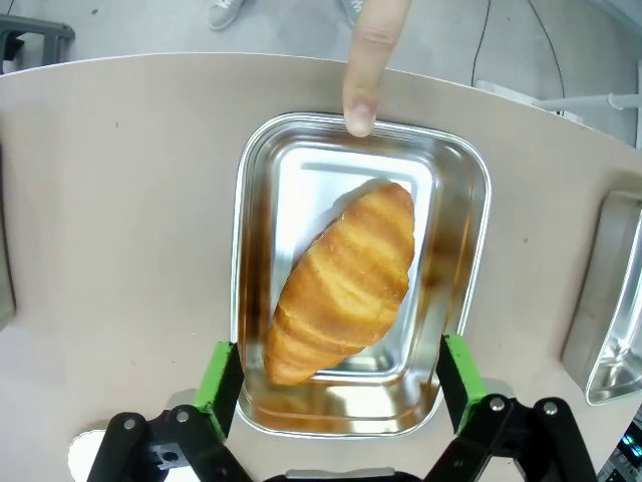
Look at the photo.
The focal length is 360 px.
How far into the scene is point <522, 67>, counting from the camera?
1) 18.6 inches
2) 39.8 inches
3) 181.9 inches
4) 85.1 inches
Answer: 2) 39.8 inches
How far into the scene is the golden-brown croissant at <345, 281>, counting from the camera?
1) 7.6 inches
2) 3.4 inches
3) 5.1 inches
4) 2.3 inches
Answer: 1) 7.6 inches
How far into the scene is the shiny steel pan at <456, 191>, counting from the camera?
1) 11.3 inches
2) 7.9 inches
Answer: 2) 7.9 inches
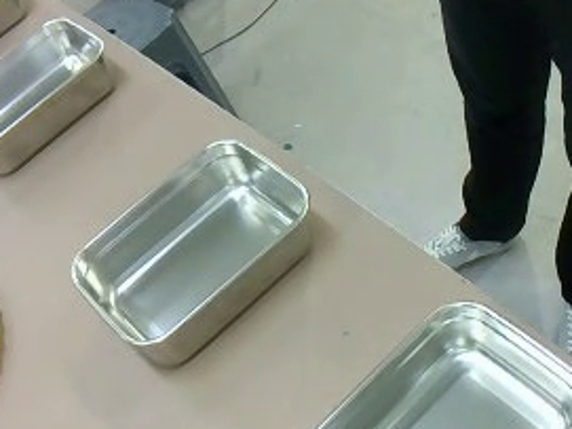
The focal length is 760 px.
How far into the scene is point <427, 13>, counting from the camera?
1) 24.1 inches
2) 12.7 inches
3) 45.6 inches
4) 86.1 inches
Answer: 4) 86.1 inches
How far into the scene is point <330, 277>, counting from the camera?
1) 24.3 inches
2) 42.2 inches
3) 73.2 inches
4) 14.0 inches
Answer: 1) 24.3 inches
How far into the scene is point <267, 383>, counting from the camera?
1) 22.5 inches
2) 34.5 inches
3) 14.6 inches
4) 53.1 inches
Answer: 1) 22.5 inches
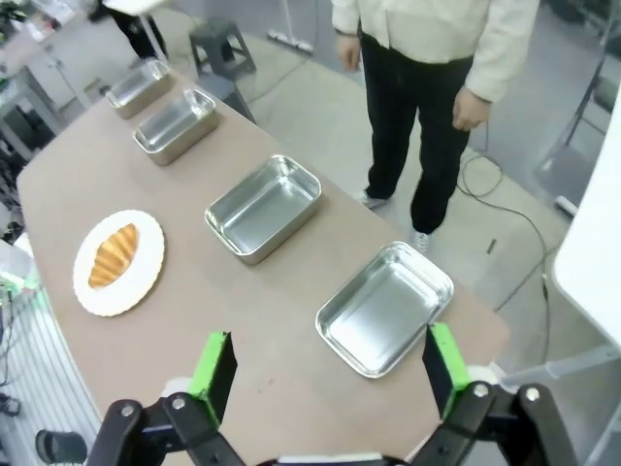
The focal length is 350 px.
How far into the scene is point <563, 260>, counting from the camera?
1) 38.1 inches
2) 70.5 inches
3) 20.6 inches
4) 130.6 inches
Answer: 3) 20.6 inches
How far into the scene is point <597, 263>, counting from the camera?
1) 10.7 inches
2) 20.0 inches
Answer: 2) 20.0 inches
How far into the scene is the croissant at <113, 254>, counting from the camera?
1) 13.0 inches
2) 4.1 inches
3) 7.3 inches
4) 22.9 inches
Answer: 4) 22.9 inches
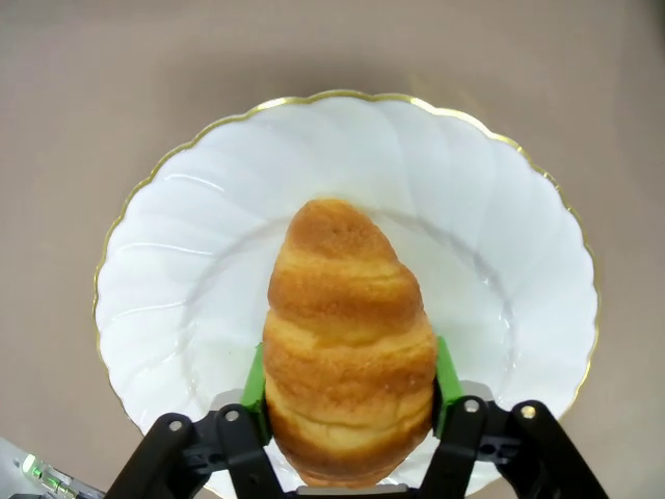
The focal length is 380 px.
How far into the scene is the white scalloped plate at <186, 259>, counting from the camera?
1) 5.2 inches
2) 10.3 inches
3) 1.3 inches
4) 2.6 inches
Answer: 1) 5.2 inches
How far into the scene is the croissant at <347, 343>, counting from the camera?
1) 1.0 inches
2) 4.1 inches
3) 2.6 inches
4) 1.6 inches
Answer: 2) 4.1 inches
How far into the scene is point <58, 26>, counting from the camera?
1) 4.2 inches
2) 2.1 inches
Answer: 1) 4.2 inches
